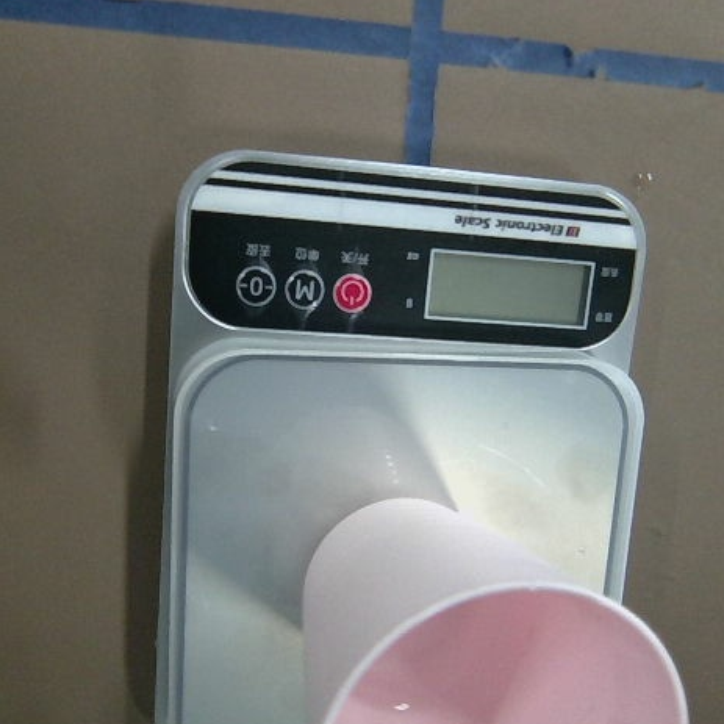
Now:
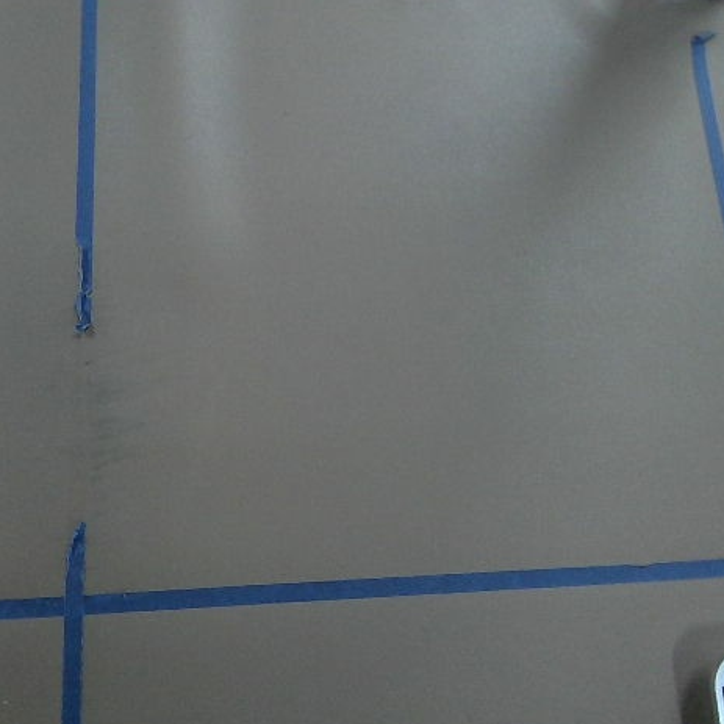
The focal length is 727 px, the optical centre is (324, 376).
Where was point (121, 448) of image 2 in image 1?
out of view
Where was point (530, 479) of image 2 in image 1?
out of view
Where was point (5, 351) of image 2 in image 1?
out of view
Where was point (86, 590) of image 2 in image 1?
out of view
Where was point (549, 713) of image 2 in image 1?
out of view
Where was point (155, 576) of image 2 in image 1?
out of view
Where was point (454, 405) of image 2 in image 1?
out of view
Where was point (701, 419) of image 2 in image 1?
out of view
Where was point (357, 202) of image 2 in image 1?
out of view
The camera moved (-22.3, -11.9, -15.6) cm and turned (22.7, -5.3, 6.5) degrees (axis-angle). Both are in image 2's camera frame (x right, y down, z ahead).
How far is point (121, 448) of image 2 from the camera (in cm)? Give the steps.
In image 1: out of view, so can't triangulate
Depth by eye ≈ 40.2 cm
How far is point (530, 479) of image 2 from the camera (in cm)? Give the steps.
In image 1: out of view, so can't triangulate
Depth by eye ≈ 41.2 cm
